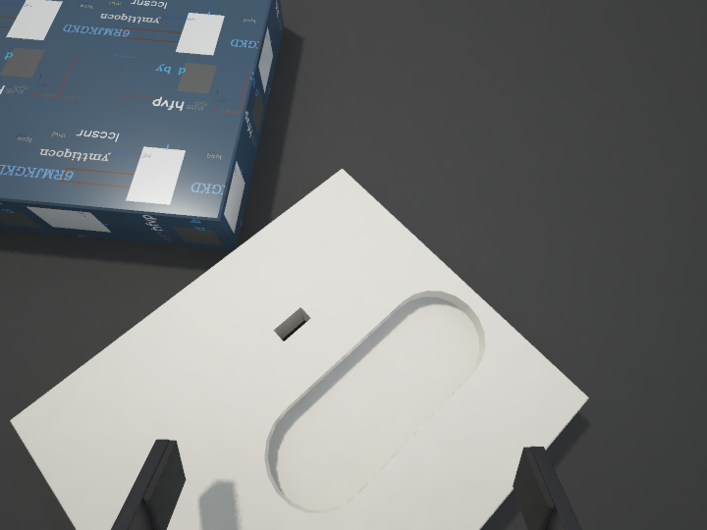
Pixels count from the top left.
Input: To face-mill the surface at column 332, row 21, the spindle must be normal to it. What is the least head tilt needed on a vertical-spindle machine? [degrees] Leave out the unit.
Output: 0
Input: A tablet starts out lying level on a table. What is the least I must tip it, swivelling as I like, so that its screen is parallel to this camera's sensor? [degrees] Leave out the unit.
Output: 22
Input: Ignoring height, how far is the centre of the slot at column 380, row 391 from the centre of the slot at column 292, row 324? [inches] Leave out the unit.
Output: 1.5
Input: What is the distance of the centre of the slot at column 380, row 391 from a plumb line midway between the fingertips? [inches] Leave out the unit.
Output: 0.9
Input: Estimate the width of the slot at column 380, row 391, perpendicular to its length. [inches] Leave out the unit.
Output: 1.4
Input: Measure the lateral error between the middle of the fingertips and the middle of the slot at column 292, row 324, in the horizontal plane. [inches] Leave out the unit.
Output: 1.9
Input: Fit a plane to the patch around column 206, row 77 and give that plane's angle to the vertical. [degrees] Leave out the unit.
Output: 90
